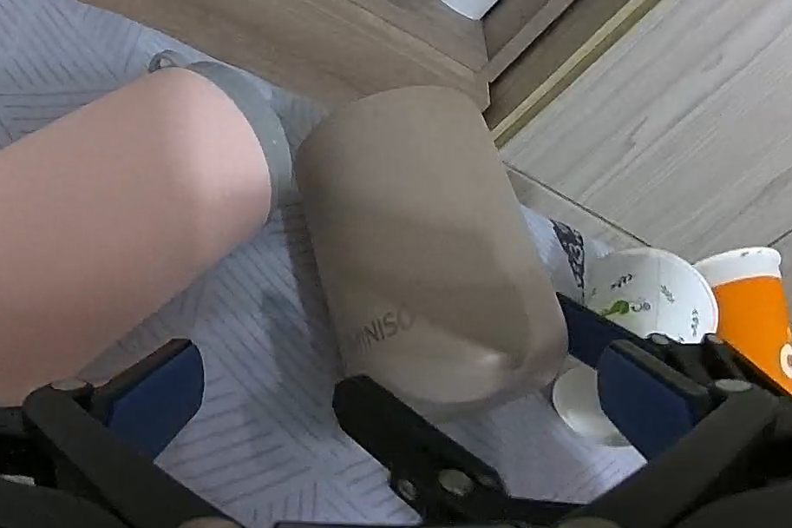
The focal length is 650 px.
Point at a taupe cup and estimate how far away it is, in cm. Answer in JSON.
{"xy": [431, 258], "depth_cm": 18.6}
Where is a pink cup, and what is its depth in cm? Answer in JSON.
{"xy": [83, 225], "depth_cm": 13.7}
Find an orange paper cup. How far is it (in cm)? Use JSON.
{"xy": [752, 303], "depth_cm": 31.5}
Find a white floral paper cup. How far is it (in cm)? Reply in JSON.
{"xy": [647, 298], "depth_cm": 27.0}
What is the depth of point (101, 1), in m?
0.50
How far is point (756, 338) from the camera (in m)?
0.31
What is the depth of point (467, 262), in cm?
18.6
